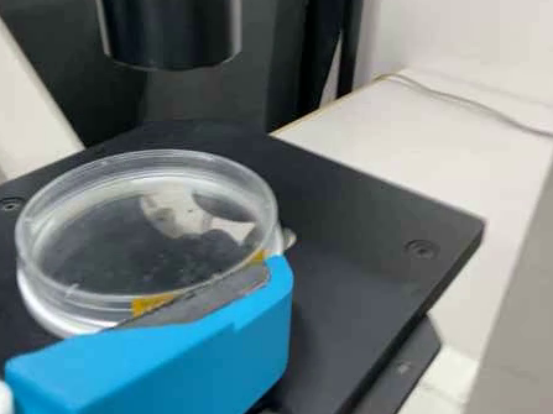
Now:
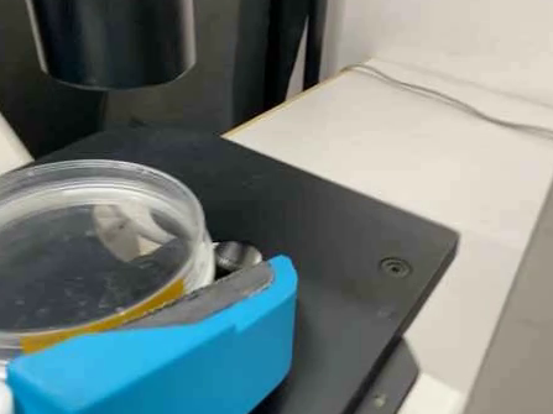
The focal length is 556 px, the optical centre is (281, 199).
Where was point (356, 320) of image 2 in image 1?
[383, 294]
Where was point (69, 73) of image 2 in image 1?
[129, 55]
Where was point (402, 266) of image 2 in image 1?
[429, 248]
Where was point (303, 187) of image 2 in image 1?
[335, 176]
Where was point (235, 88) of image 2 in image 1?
[270, 96]
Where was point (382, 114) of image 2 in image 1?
[415, 122]
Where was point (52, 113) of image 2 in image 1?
[95, 115]
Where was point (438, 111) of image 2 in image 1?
[471, 121]
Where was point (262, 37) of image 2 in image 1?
[298, 47]
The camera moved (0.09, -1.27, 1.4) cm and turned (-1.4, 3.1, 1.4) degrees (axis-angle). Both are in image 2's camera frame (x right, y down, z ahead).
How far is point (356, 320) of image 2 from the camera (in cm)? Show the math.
Match in image 1: (383, 294)
Lens distortion: small
Without the rotation = (383, 294) rotated by (1.4, -3.1, -1.4) degrees = (354, 277)
Parallax in y = 277 - 320 = -43 px
Pixels from centre = 277 - 199 = 78 px
Depth = (focal length * move down - pixels from centre * move ahead) / parallax = (556 * (-1.27) - 78 * 1.4) / (-43) = (-706.12 - 109.2) / (-43) = -815.32 / (-43) = 19.0 cm
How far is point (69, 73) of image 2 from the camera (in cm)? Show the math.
Match in image 1: (129, 55)
Lens distortion: small
Without the rotation = (129, 55) rotated by (1.4, -3.1, -1.4) degrees = (91, 42)
Parallax in y = 42 - 73 = -31 px
Pixels from centre = 42 - 199 = -157 px
Depth = (focal length * move down - pixels from centre * move ahead) / parallax = (556 * (-1.27) - (-157) * 1.4) / (-31) = (-706.12 - (-219.8)) / (-31) = -486.32 / (-31) = 15.7 cm
